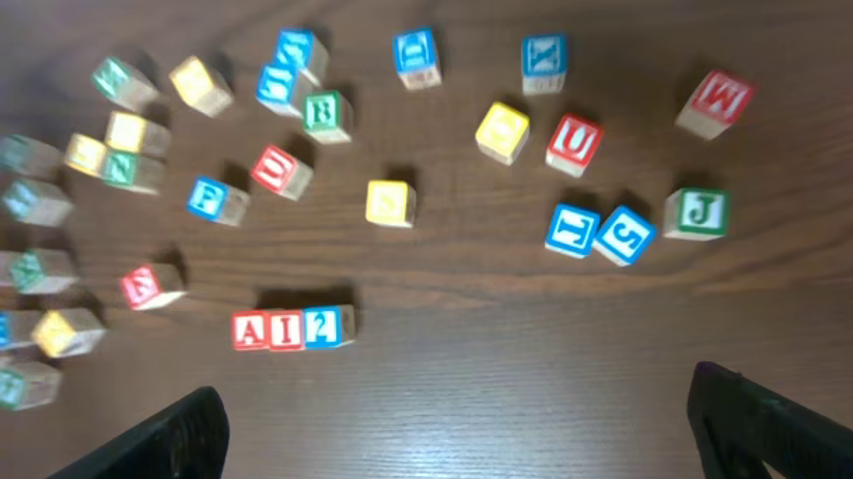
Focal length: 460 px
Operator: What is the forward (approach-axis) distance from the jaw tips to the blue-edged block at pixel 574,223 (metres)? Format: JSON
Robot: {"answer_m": 0.222}
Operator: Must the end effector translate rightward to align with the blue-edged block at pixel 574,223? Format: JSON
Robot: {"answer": true}
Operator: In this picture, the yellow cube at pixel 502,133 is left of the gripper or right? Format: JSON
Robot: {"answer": "right"}
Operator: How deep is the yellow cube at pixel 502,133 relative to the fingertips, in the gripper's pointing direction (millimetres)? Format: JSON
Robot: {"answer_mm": 262}
